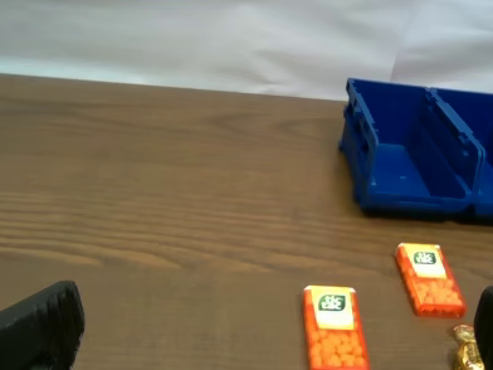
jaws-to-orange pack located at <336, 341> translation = Right 3.5 cm, down 15.0 cm, forward 11.6 cm.
